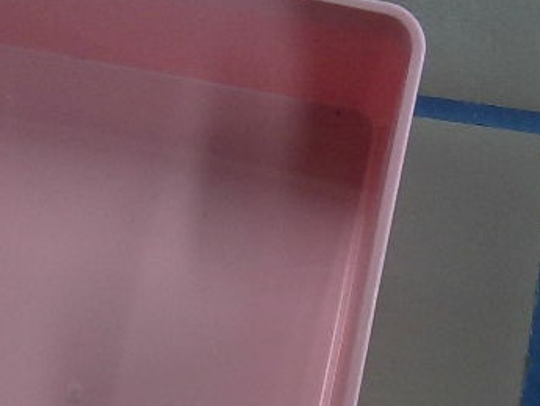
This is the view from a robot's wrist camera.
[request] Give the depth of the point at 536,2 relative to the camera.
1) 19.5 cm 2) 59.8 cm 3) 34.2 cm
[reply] 3
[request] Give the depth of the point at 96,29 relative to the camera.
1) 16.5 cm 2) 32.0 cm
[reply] 2
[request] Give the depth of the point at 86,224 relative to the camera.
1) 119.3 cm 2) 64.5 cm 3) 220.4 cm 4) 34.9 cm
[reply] 4
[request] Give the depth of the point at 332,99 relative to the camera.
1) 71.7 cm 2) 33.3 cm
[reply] 2
